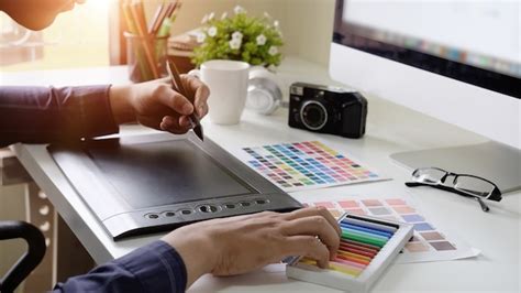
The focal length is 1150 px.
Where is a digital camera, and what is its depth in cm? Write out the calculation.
Location: (328, 110)
Opposite edges: (289, 101), (365, 119)
Apparent size = √((365 − 289)² + (119 − 101)²) = 78 px
True size ≈ 12.0 cm
Distance from the camera = focal length × true size ÷ apparent size = 1150 × 12.0 ÷ 78 = 176.9 cm
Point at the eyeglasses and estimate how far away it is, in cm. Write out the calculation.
Location: (456, 184)
Opposite edges: (412, 173), (500, 195)
Apparent size = √((500 − 412)² + (195 − 173)²) = 91 px
True size ≈ 12.3 cm
Distance from the camera = focal length × true size ÷ apparent size = 1150 × 12.3 ÷ 91 = 155.4 cm
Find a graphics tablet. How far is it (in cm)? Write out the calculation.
Location: (163, 182)
Opposite edges: (64, 173), (299, 204)
Apparent size = √((299 − 64)² + (204 − 173)²) = 237 px
True size ≈ 31.5 cm
Distance from the camera = focal length × true size ÷ apparent size = 1150 × 31.5 ÷ 237 = 152.8 cm
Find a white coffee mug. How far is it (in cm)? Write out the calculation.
Location: (224, 88)
Opposite edges: (221, 60), (230, 123)
Apparent size = √((230 − 221)² + (123 − 60)²) = 64 px
True size ≈ 10.1 cm
Distance from the camera = focal length × true size ÷ apparent size = 1150 × 10.1 ÷ 64 = 181.5 cm
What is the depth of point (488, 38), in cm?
152.0
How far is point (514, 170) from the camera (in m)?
1.625
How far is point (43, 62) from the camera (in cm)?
220.4
